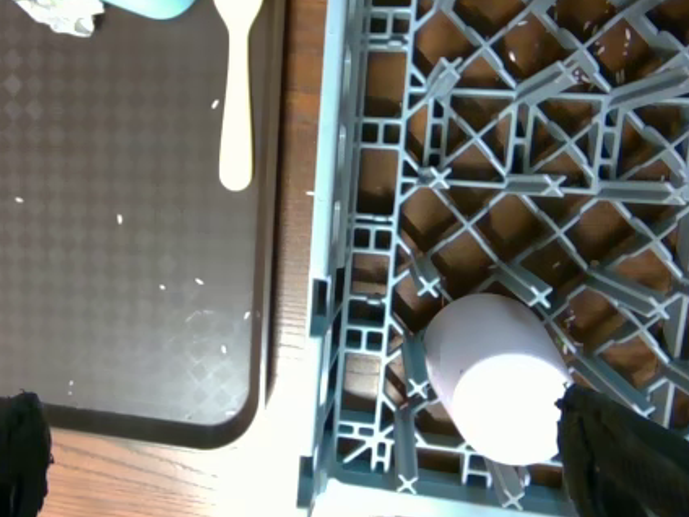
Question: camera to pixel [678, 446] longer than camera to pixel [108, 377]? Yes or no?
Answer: no

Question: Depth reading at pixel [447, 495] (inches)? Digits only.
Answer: 14.0

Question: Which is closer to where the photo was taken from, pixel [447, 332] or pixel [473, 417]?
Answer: pixel [473, 417]

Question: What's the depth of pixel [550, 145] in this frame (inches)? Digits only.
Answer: 13.0

